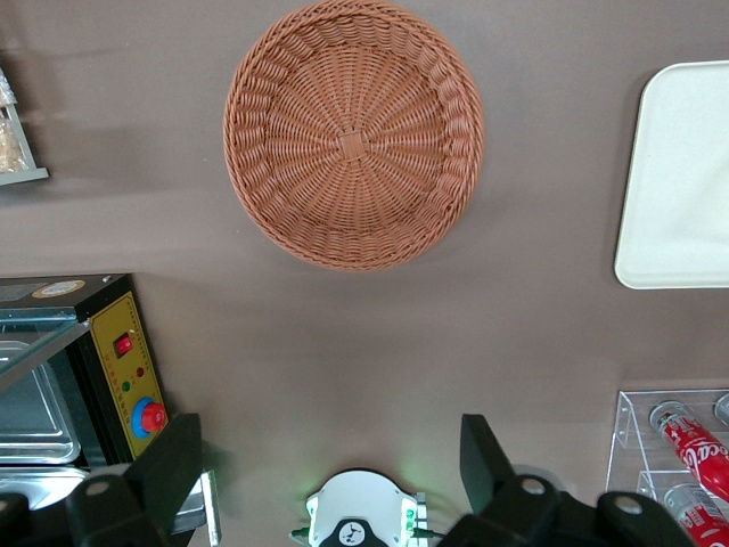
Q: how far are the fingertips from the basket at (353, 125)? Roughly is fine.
431 mm
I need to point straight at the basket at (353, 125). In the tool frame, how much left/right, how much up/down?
left: 2 mm, up: 172 mm
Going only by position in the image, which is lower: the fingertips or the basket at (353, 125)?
the fingertips
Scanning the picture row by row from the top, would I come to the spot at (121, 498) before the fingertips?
no
